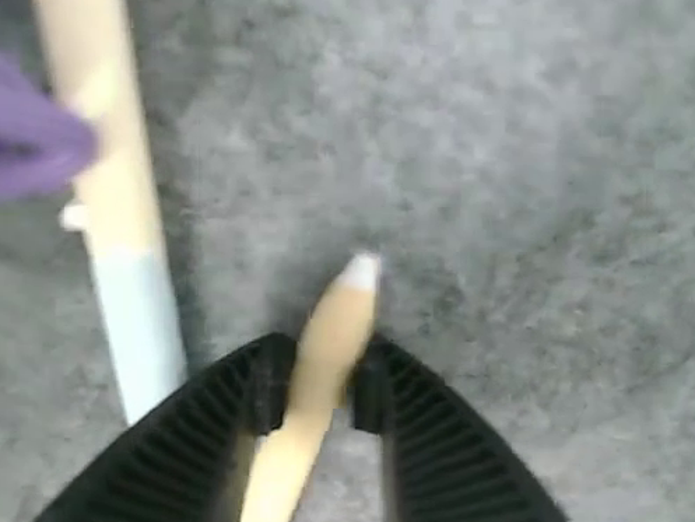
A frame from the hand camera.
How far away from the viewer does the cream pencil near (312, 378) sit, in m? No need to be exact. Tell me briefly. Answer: The depth is 0.12 m.
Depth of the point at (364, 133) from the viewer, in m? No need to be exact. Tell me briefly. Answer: The point at (364, 133) sits about 0.11 m away.
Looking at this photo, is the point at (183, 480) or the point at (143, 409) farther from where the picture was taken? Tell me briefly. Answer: The point at (143, 409) sits farther back.
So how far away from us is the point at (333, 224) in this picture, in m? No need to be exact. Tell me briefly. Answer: That's 0.11 m.
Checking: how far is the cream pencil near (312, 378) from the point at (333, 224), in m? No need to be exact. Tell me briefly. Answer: About 0.03 m.
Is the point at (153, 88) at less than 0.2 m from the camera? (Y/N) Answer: Y.
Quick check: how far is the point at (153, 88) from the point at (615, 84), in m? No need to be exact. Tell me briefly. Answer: I get 0.08 m.
